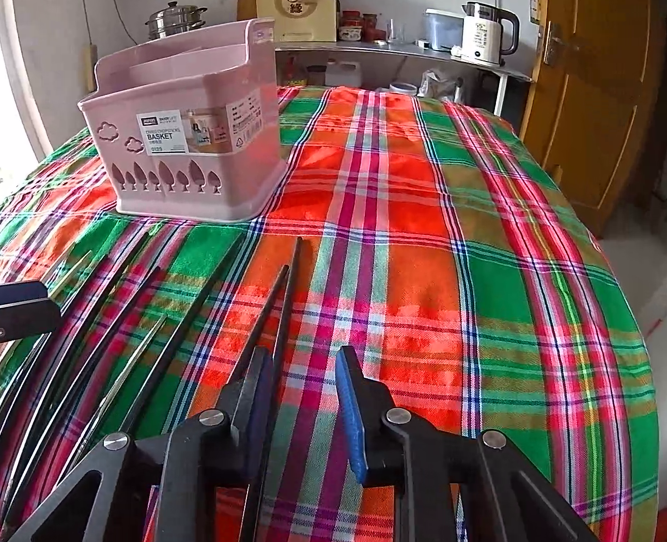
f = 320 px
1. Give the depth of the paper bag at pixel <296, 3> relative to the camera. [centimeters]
89.7
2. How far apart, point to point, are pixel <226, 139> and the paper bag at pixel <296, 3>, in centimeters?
119.4
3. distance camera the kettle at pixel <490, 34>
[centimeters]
75.2
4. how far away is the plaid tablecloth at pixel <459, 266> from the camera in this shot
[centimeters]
19.0
